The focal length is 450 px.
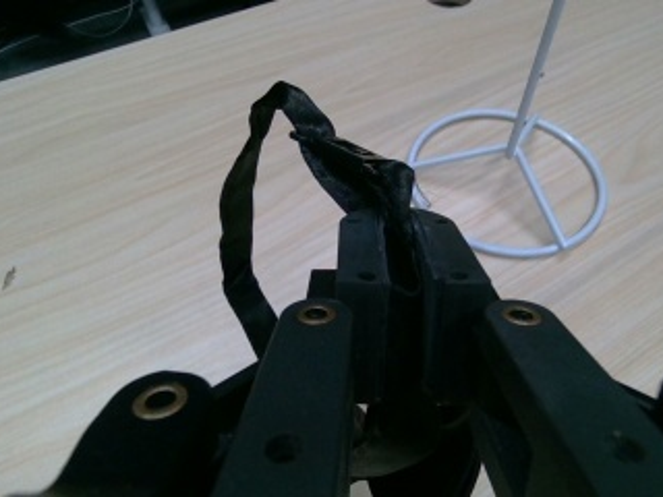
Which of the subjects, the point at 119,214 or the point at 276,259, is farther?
the point at 119,214

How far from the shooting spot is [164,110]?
373 millimetres

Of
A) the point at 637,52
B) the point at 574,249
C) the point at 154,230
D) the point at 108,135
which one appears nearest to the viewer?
the point at 574,249

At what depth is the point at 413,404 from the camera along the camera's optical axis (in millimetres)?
92

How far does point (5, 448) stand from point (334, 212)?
0.217m

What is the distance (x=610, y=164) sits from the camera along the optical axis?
0.313 m

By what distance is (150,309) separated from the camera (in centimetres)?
27.2

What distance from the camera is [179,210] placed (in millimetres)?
313

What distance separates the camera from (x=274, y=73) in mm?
393

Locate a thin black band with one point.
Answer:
(243, 208)

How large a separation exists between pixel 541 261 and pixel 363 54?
0.811 ft

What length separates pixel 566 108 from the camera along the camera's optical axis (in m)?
0.349

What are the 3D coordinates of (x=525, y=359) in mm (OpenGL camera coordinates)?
(28, -16, -64)

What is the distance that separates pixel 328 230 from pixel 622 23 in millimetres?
370

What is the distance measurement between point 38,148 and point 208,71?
14.6 centimetres

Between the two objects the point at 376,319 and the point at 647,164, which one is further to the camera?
the point at 647,164

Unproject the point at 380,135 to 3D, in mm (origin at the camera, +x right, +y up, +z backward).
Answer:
(38, 86, -342)

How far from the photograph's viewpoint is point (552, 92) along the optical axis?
362mm
